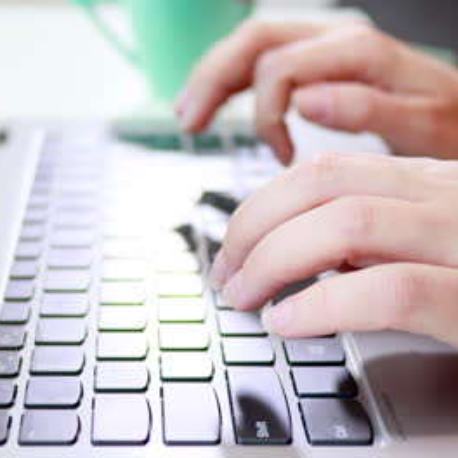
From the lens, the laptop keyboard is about 306mm away.
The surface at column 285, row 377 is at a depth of 288mm.
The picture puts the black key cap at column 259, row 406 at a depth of 276mm.
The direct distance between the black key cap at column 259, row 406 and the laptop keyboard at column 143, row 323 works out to 49mm.
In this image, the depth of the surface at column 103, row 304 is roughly 317mm.
